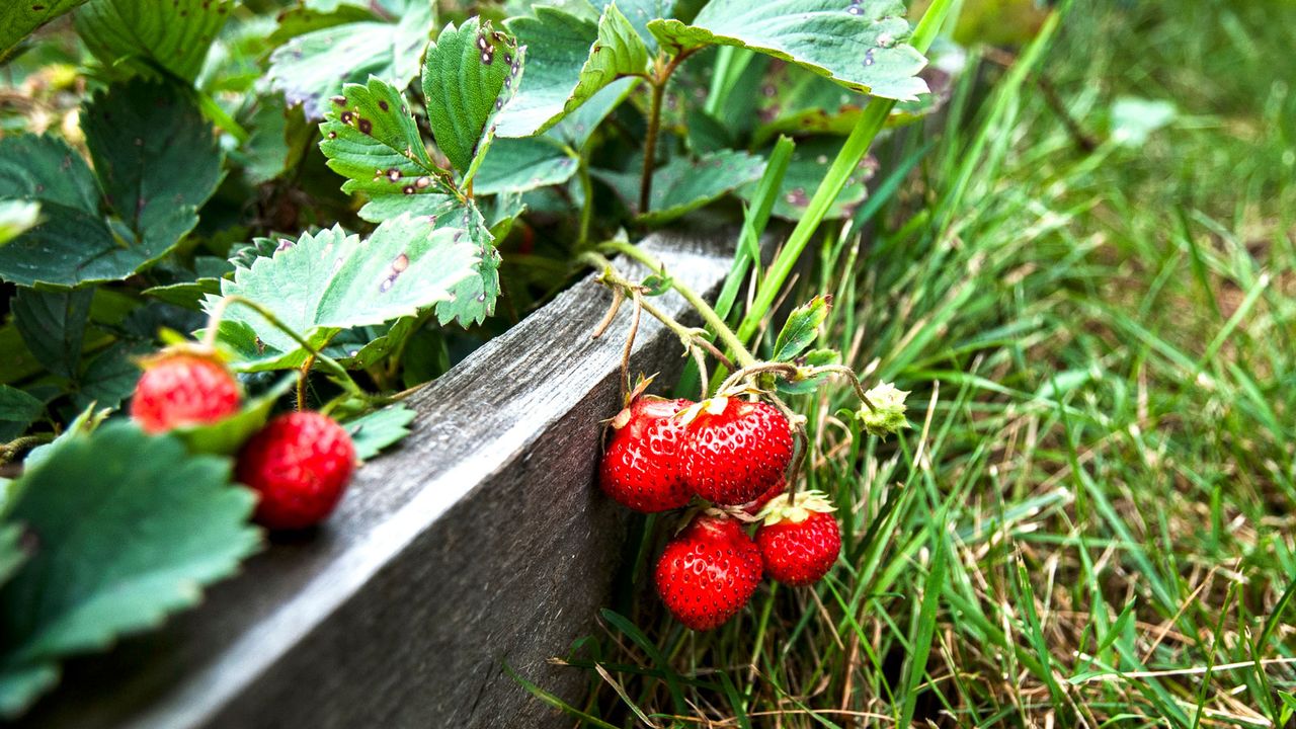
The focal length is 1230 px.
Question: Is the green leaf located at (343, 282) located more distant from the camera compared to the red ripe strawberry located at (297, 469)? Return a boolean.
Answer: true

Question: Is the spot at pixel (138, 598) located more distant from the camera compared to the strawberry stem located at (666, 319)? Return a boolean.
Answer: false

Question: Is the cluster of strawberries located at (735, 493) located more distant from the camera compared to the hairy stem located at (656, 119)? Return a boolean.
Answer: false

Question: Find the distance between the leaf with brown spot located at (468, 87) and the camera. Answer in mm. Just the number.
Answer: 295

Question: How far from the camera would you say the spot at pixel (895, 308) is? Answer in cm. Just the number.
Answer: 46.9

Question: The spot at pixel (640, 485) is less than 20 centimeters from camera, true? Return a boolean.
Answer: false

